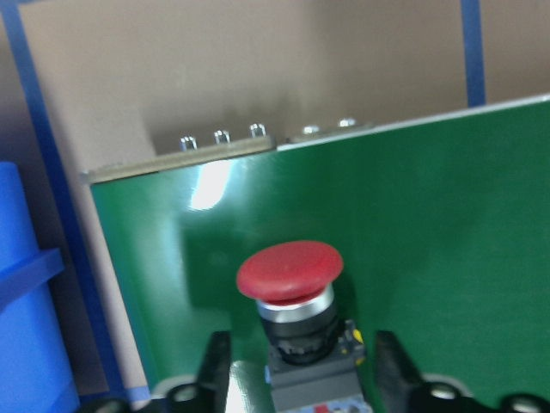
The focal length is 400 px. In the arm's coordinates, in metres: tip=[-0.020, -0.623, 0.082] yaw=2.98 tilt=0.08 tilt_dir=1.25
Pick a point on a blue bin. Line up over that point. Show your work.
Blue bin: at (37, 385)
Spot straight below the gripper: (308, 350)
Error right in the image ≈ -0.139 m
Error up in the image ≈ -0.042 m
Image right, in the arm's axes = (cos(yaw), sin(yaw)) = (cos(2.98), sin(2.98)) = (-0.987, 0.161)
Image up, in the arm's axes = (-sin(yaw), cos(yaw)) = (-0.161, -0.987)
Move = error right × image right + error up × image up = -0.139 × (-0.987, 0.161) + (-0.042) × (-0.161, -0.987) = (0.144, 0.019) m
Target = tip + move = (-0.020, -0.623) + (0.144, 0.019) = (0.124, -0.604) m
Length of the move = √(0.144² + 0.019²) = 0.145 m
Lined up before the move (within 0.02 m)? 0.145 ≥ 0.02, so no
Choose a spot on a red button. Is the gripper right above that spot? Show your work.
Red button: at (289, 273)
Spot straight below the gripper: (308, 350)
Error right in the image ≈ -0.007 m
Error up in the image ≈ 0.034 m
Image right, in the arm's axes = (cos(yaw), sin(yaw)) = (cos(2.98), sin(2.98)) = (-0.987, 0.161)
Image up, in the arm's axes = (-sin(yaw), cos(yaw)) = (-0.161, -0.987)
Move = error right × image right + error up × image up = -0.007 × (-0.987, 0.161) + 0.034 × (-0.161, -0.987) = (0.001, -0.035) m
Target = tip + move = (-0.020, -0.623) + (0.001, -0.035) = (-0.019, -0.658) m
Length of the move = √(0.001² + (-0.035)²) = 0.035 m
Lined up (within 0.02 m)? 0.035 ≥ 0.02, so no
